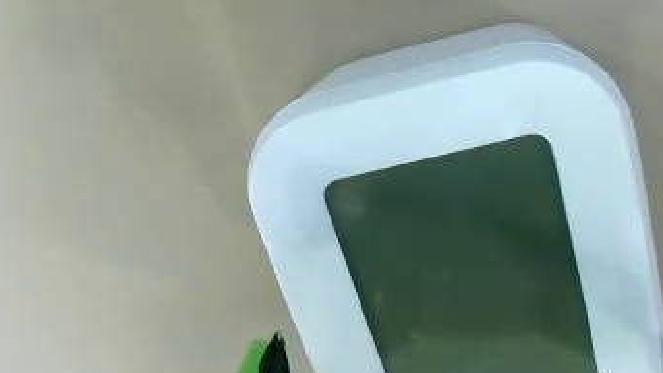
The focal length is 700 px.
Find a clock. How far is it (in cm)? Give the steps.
Location: (472, 314)
Endpoints: (308, 355), (660, 289)
Apparent span = √((660 - 308)² + (355 - 289)²) = 358 px
Actual span ≈ 6.1 cm
Distance from the camera = focal length · actual span / apparent span = 700 · 6.1 / 358 = 11.9 cm
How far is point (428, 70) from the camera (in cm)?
10.9
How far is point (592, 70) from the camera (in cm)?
10.4
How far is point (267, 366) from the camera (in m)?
0.123
